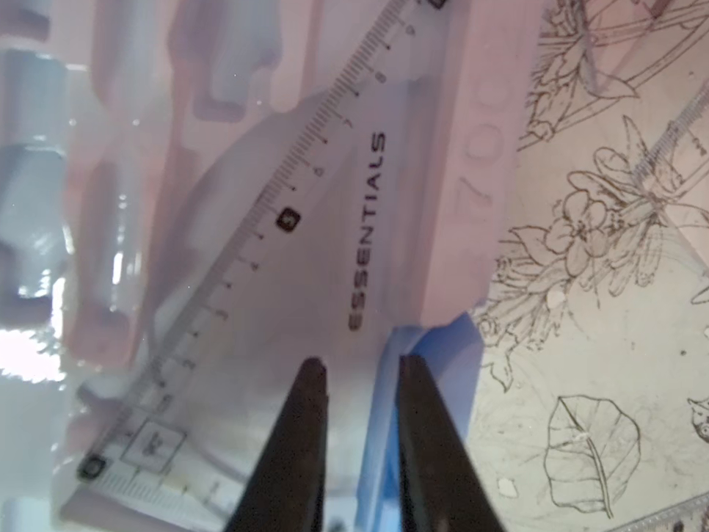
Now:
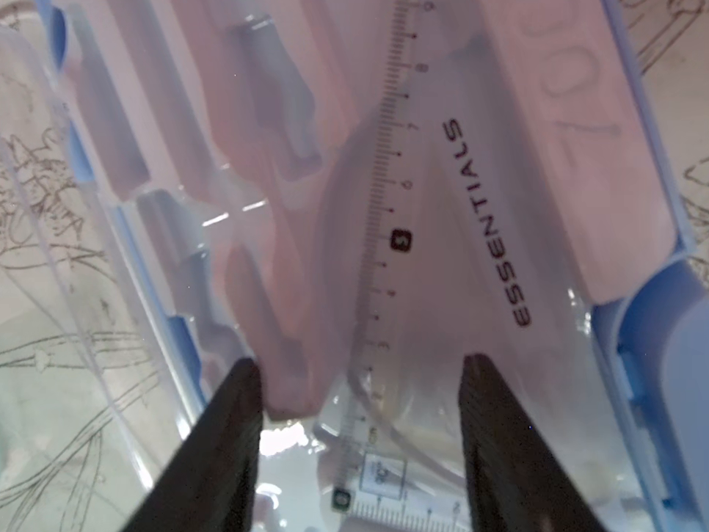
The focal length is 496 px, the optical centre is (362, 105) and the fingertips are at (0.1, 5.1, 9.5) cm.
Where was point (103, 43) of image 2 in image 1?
out of view
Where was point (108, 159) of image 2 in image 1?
out of view
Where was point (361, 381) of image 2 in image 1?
[177, 344]
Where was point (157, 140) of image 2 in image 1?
[85, 2]
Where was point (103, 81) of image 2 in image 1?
out of view
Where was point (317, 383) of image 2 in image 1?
[135, 338]
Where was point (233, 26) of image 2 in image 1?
out of view
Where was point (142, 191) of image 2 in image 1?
[10, 44]
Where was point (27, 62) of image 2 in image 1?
out of view
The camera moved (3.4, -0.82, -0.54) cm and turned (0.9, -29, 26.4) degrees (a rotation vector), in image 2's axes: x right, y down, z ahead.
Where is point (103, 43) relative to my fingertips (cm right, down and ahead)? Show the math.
Match in image 1: out of view, so can't triangulate
Depth by eye ≈ 9.3 cm
Right of the camera = (x − centre x) × depth / focal length = (103 − 362) × 9.3 / 496 = -4.9 cm
Down from the camera = (y − centre y) × depth / focal length = (43 − 105) × 9.3 / 496 = -1.2 cm
Offset = (right, down, depth) − fingertips = (-4.9, -1.2, 9.3) − (0.1, 5.1, 9.5) = (-5.0, -6.3, -0.2) cm
Between the fingers? no
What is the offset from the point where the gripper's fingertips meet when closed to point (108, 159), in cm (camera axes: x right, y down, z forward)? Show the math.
Match in image 1: out of view, so can't triangulate
Depth by eye ≈ 9.9 cm
Right of the camera = (x − centre x) × depth / focal length = (108 − 362) × 9.9 / 496 = -5.1 cm
Down from the camera = (y − centre y) × depth / focal length = (159 − 105) × 9.9 / 496 = 1.1 cm
Offset = (right, down, depth) − fingertips = (-5.1, 1.1, 9.9) − (0.1, 5.1, 9.5) = (-5.2, -4.0, 0.4) cm
Between the fingers? no
